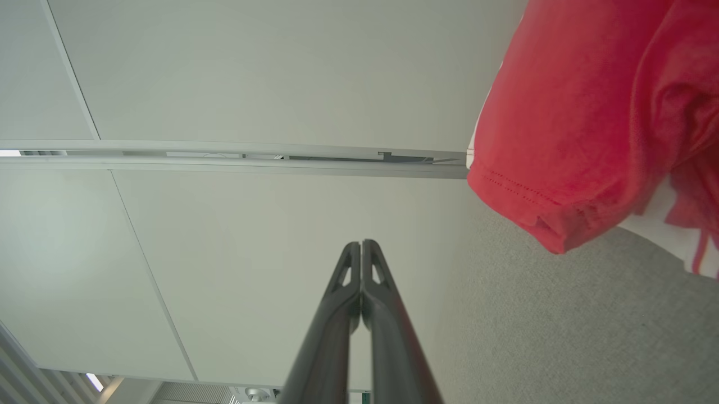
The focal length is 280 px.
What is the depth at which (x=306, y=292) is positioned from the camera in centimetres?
93.5

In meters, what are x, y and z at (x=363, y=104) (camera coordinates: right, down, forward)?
(0.013, -0.287, 0.664)

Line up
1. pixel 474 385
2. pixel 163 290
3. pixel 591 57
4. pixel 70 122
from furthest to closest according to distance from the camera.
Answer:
1. pixel 163 290
2. pixel 70 122
3. pixel 474 385
4. pixel 591 57

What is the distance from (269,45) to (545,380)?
0.74 m

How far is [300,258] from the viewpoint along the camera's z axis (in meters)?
0.87

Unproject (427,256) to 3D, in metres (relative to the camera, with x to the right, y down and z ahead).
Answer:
(0.212, 0.102, 0.851)

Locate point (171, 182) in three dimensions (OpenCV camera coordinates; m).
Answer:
(-0.524, -0.117, 0.772)

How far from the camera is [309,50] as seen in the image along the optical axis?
0.61m

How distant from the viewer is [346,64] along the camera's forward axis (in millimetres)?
623

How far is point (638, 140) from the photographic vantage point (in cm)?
10.5

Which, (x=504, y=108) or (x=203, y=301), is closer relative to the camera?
(x=504, y=108)

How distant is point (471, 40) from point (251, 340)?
1166 mm

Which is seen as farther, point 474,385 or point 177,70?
point 177,70

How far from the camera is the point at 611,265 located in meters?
0.17

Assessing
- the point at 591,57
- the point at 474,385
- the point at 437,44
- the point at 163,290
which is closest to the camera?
the point at 591,57

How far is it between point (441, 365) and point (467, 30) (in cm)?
69.0

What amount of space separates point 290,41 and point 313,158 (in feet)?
0.88

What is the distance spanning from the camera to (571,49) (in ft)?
0.42

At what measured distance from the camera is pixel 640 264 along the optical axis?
14.8 cm

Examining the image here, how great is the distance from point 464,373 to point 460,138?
53.6 cm

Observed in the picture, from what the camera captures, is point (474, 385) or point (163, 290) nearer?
point (474, 385)

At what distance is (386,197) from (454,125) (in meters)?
0.25

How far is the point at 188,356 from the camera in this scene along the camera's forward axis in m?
1.06
